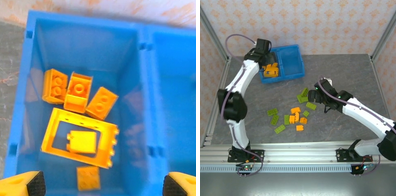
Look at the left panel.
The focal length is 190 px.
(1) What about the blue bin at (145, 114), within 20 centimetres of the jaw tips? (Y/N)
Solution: Y.
